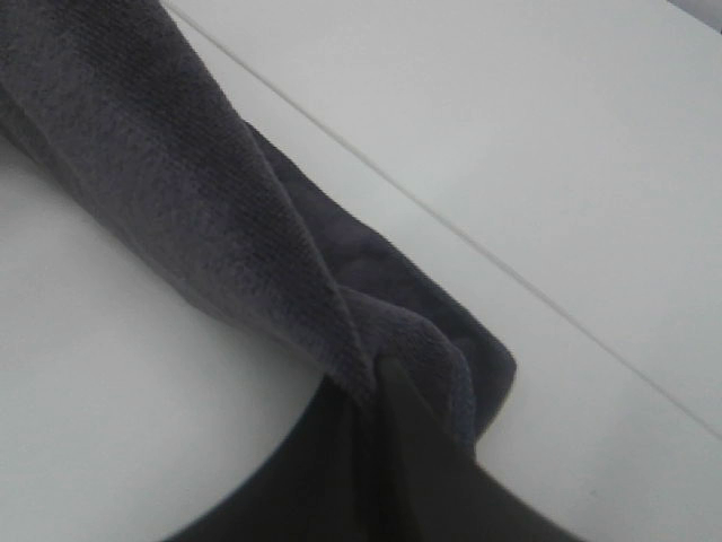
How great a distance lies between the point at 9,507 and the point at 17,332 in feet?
0.202

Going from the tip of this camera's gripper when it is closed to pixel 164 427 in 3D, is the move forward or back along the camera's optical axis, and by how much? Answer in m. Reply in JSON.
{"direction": "forward", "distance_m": 0.081}

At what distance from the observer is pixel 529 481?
22.1 centimetres

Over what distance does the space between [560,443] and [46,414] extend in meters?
0.195

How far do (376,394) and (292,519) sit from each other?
1.48 inches

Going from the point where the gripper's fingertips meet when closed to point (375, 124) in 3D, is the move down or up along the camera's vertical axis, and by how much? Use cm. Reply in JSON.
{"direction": "up", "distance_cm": 10.4}

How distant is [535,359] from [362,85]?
0.619 feet

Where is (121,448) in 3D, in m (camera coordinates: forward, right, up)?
(0.194, -0.082, -0.067)

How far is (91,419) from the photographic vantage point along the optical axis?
0.648 ft

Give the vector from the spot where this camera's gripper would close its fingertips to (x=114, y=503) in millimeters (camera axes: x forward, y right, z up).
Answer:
(64, -80, -50)

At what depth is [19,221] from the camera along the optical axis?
9.20 inches

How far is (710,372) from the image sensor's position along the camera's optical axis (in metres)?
0.276

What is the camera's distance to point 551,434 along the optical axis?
0.236 m

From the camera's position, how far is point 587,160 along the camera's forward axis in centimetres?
34.9

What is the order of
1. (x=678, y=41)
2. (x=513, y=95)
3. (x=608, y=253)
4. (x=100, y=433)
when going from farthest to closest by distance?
(x=678, y=41), (x=513, y=95), (x=608, y=253), (x=100, y=433)

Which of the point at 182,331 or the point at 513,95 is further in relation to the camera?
the point at 513,95

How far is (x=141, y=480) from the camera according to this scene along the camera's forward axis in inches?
7.49

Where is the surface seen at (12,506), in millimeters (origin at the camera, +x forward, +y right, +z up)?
(177, -109, -79)

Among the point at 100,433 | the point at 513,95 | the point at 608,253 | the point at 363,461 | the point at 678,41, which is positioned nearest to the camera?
the point at 363,461

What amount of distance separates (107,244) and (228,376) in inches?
3.00

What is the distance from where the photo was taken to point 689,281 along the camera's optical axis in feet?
1.012

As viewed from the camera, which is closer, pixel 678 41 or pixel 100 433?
pixel 100 433

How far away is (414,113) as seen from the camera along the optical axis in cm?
33.7

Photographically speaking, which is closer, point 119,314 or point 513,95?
point 119,314

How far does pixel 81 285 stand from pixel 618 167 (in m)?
0.305

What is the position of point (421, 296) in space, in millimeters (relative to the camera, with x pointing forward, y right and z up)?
(234, 25, -19)

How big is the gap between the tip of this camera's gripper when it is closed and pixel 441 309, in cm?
11.7
